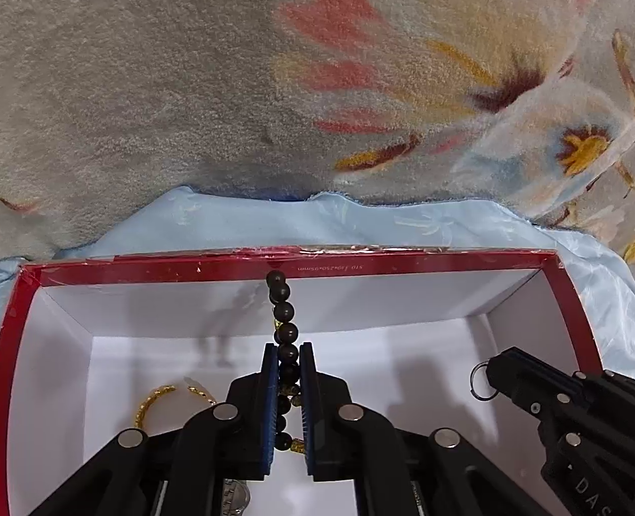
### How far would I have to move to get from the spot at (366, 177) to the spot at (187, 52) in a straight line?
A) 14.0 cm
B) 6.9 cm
A

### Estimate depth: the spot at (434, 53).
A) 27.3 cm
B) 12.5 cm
B

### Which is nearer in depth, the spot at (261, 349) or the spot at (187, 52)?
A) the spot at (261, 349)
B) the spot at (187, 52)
B

